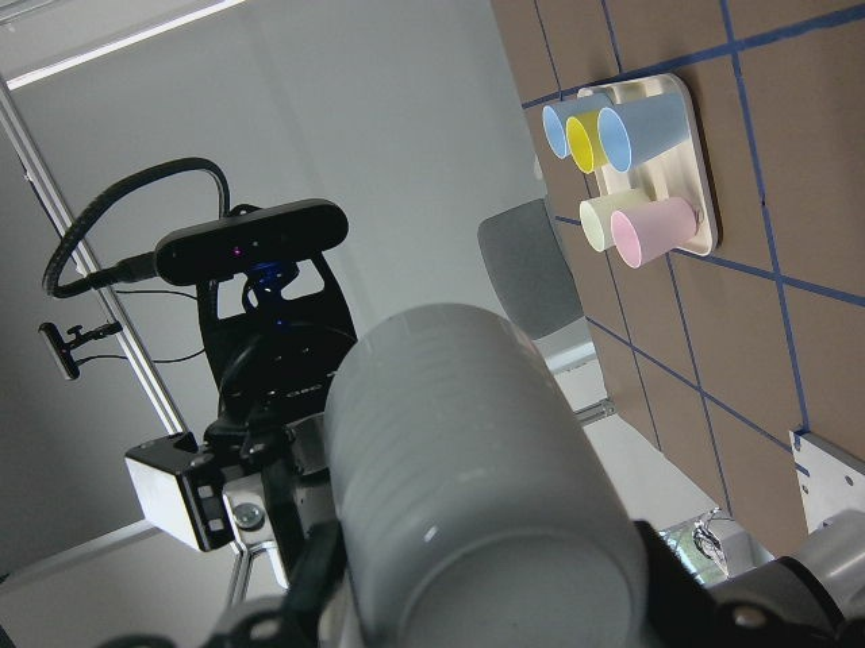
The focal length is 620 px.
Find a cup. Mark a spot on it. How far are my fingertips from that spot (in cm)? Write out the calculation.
Where the fingertips would meet: pixel (482, 554), depth ≈ 16.0 cm
Cup: pixel (653, 228), depth ≈ 75.8 cm
Ahead = object depth − fingertip depth = 75.8 − 16.0 = 59.8 cm
Right of the fingertips ≈ 24.7 cm
Down from the fingertips ≈ -17.1 cm
Straight-line distance = √(ahead² + right² + down²) = √(59.8² + 24.7² + (-17.1)²) = 66.9 cm
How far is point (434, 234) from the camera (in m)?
2.269
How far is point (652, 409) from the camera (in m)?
1.207
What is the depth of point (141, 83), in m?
2.049
